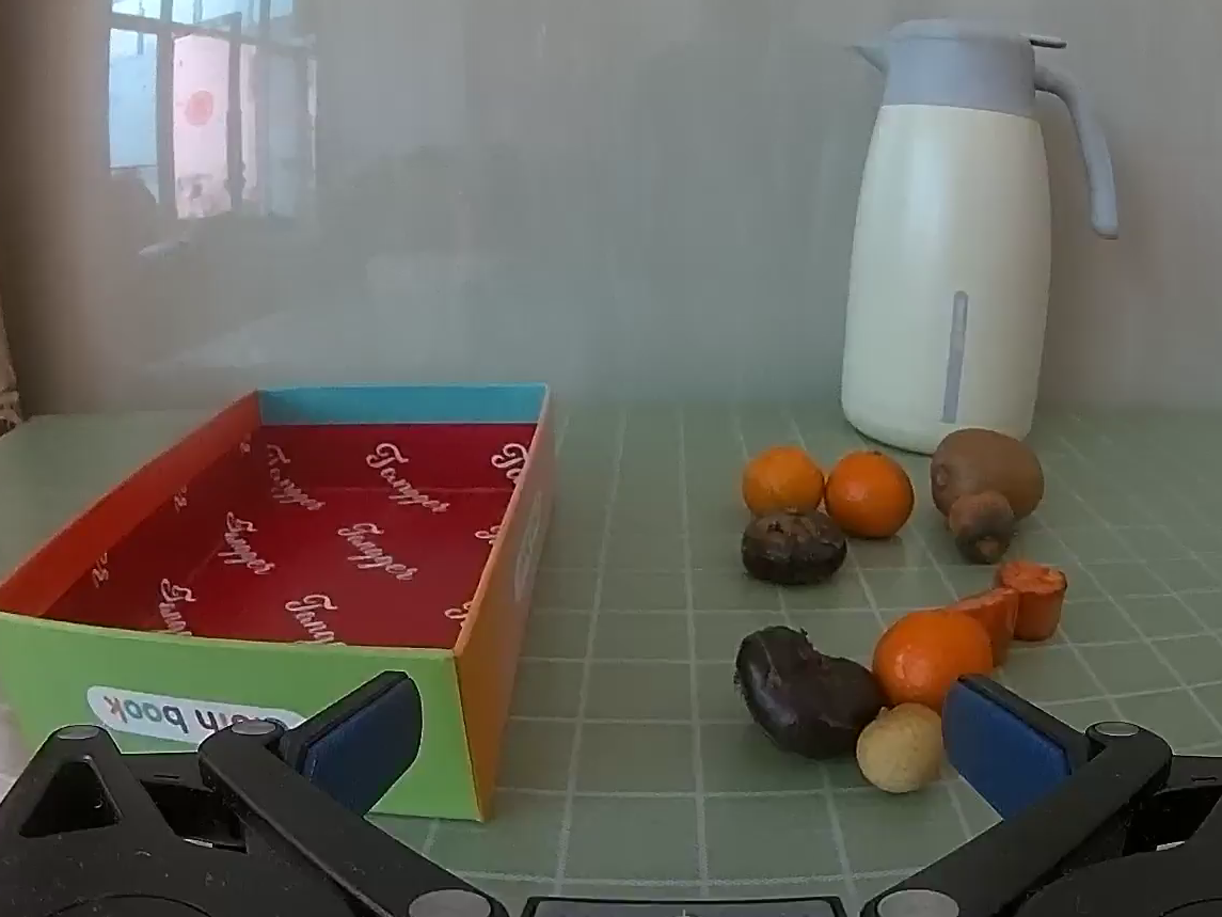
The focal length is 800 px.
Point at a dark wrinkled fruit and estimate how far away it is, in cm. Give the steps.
Position in the image: (812, 701)
Opposite edges: (735, 658), (862, 729)
Size in pixels = √((862 − 735)² + (729 − 658)²) = 145 px
True size ≈ 4.3 cm
Depth = focal length × true size / size in pixels = 800 × 4.3 / 145 = 23.7 cm
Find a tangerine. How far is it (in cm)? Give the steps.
Position in the image: (872, 494)
Opposite edges: (836, 464), (901, 528)
Size in pixels = √((901 − 836)² + (528 − 464)²) = 91 px
True size ≈ 4.2 cm
Depth = focal length × true size / size in pixels = 800 × 4.2 / 91 = 36.9 cm
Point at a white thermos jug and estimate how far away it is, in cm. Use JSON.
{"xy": [954, 210], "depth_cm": 42.1}
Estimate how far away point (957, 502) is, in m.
0.352
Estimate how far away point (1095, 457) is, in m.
0.478
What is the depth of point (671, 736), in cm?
24.2
